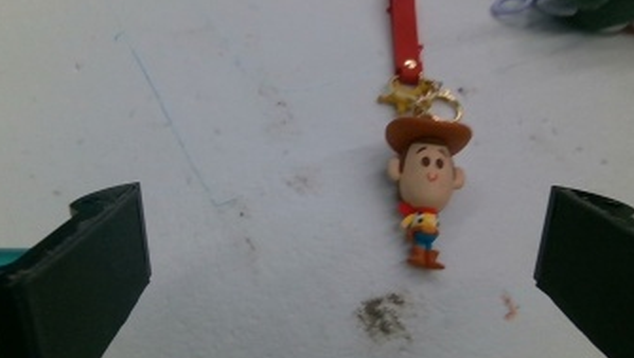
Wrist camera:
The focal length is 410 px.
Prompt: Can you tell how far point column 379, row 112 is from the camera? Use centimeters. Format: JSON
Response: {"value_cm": 24.0}

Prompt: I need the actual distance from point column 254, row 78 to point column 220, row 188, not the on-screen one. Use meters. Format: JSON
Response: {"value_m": 0.082}

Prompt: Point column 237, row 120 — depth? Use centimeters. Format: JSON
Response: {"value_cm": 22.3}

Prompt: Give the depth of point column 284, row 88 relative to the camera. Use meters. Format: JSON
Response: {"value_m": 0.243}

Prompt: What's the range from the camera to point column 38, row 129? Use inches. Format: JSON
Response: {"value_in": 8.0}

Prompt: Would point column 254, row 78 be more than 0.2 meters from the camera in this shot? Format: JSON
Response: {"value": true}

